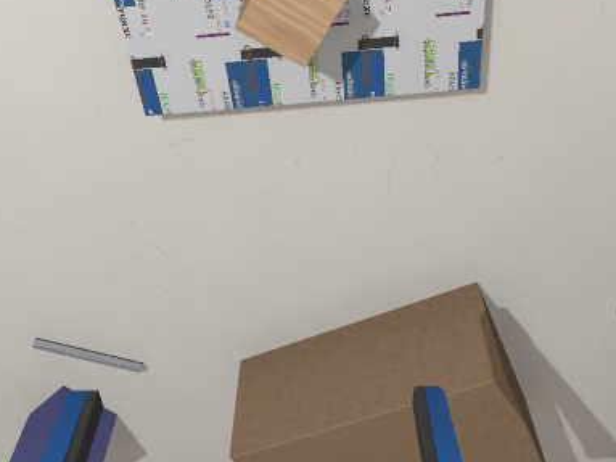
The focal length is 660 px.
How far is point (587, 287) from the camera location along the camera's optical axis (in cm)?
47.9

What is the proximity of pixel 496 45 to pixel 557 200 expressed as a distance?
0.120 m

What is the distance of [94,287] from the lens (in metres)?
0.482

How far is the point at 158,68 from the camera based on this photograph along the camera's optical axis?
0.367 metres

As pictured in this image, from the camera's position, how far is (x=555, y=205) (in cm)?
43.7

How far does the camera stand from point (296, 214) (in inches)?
17.43

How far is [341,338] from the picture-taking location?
1.618 feet

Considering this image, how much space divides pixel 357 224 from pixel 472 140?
94 millimetres

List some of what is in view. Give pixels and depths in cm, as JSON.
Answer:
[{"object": "box", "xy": [359, 420], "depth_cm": 42.9}, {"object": "cube", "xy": [42, 429], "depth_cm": 51.8}, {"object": "book", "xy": [364, 53], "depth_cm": 36.1}, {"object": "block", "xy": [291, 4], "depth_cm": 30.8}]

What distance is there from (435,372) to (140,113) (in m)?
0.248

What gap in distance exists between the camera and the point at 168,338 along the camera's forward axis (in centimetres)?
51.3

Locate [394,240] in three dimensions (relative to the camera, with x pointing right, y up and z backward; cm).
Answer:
(6.0, -0.7, -45.5)

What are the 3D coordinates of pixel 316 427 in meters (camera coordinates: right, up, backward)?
(0.005, -0.131, -0.440)

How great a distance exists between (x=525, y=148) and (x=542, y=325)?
0.160 m

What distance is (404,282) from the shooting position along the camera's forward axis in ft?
1.567
